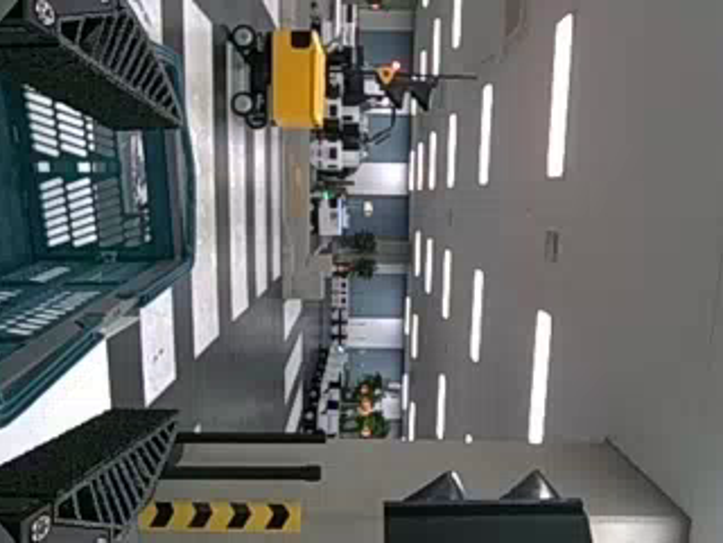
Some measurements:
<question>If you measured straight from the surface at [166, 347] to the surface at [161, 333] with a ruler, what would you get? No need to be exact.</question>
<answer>Around 0.1 m.</answer>
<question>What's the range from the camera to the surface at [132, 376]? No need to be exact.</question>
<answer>Estimated at 2.3 m.</answer>
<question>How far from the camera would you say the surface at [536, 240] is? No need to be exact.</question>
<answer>4.5 m.</answer>
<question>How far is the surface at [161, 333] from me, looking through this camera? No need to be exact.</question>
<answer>Looks like 2.7 m.</answer>
